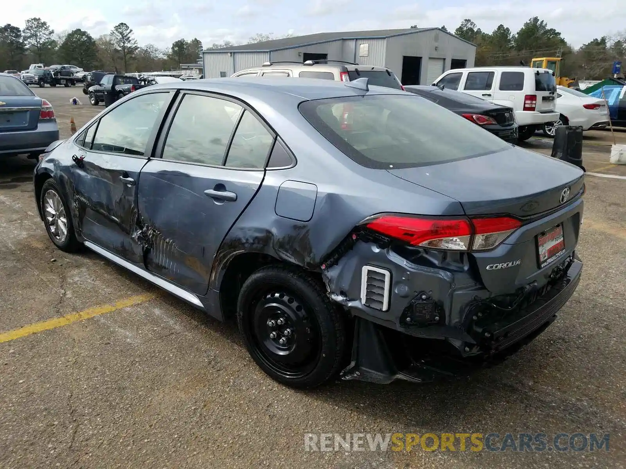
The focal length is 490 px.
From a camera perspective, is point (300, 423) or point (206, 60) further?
point (206, 60)

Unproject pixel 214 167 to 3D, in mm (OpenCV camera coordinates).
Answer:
(-583, -398, 2908)

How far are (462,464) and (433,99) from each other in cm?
842

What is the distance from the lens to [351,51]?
3275cm

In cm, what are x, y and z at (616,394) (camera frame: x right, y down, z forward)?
(169, 89, 274)

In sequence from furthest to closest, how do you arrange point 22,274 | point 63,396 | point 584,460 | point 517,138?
point 517,138, point 22,274, point 63,396, point 584,460

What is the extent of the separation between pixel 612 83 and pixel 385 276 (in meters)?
19.6

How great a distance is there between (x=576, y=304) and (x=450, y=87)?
34.3 feet

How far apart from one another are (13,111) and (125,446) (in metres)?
6.97

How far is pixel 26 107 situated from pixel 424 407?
7.68 meters

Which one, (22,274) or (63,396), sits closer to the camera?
(63,396)

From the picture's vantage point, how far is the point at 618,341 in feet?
10.8

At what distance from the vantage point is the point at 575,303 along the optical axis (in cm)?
383

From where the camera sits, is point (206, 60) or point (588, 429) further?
point (206, 60)

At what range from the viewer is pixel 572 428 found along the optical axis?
8.13 ft

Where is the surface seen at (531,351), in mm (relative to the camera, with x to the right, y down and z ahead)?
(1409, 753, 3178)

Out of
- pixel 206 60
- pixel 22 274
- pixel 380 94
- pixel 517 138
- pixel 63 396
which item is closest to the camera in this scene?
pixel 63 396

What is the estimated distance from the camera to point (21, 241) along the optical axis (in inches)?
202

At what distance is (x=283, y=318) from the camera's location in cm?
263

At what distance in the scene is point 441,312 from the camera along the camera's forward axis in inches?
82.8

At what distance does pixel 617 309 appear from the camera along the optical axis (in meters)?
3.73

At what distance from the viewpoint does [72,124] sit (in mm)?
9258

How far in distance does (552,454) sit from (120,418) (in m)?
2.12
